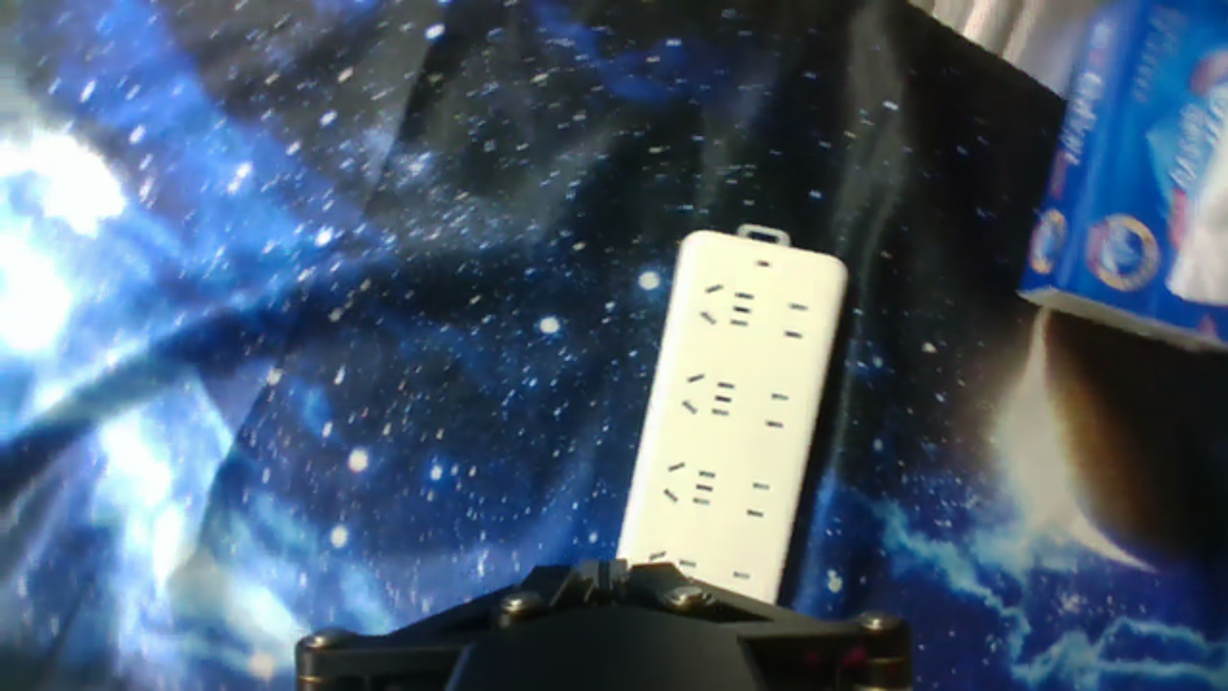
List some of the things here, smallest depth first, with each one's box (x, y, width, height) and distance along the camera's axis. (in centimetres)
1. blue tissue box: [1021, 0, 207, 349]; 37.4 cm
2. white power strip: [618, 226, 230, 377]; 39.1 cm

